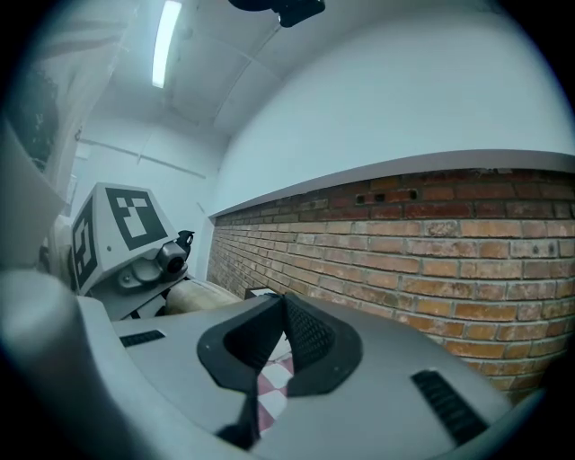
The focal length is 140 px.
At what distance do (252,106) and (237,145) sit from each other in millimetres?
703

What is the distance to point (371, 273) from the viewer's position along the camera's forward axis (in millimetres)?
415

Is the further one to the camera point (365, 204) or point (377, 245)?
point (365, 204)

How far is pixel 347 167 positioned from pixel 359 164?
0.146 feet

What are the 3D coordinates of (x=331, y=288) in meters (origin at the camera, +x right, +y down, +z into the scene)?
(0.176, 0.243, 0.507)

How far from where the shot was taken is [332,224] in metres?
0.574

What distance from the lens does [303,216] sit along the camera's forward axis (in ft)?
2.339

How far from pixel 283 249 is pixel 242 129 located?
83.83 inches

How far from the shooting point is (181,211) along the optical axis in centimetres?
184.8

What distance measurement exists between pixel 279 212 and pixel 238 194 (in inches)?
19.65

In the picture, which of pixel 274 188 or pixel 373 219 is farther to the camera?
pixel 274 188

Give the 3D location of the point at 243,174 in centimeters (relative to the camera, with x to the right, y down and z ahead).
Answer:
(-41.6, -49.5, 117.1)

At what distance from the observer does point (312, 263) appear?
0.608 meters

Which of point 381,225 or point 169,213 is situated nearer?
point 381,225

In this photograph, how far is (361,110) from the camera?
1.283 ft

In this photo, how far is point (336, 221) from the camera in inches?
22.17

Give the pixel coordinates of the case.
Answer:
(199,294)

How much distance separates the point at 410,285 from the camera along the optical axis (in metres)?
0.314
